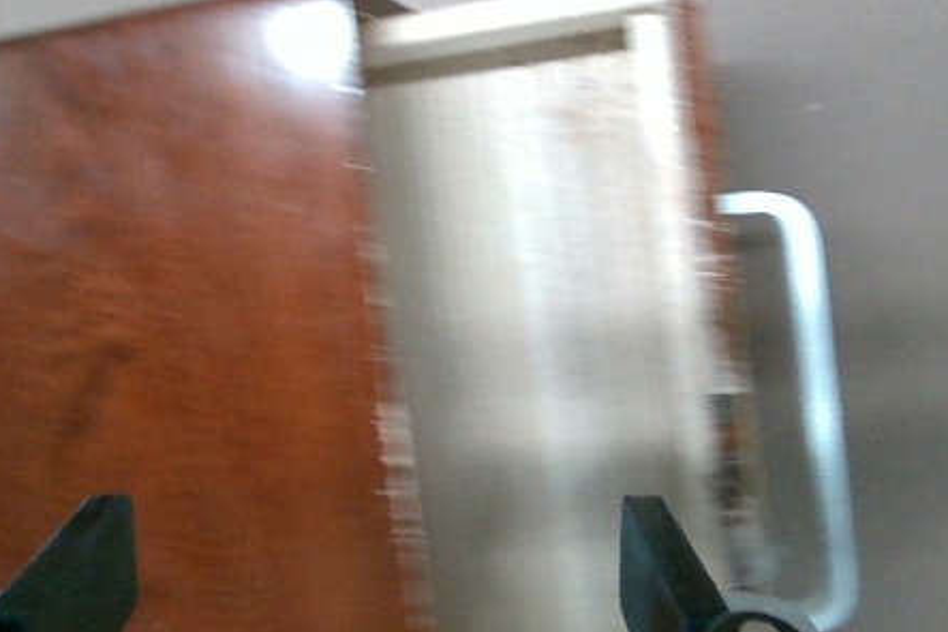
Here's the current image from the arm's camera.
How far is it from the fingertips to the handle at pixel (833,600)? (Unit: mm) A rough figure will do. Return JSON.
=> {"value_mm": 226}
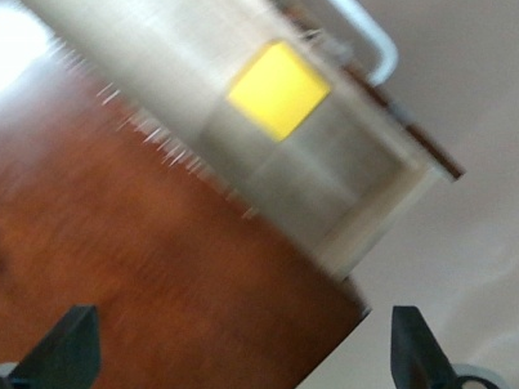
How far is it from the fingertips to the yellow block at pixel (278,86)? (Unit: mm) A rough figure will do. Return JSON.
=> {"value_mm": 192}
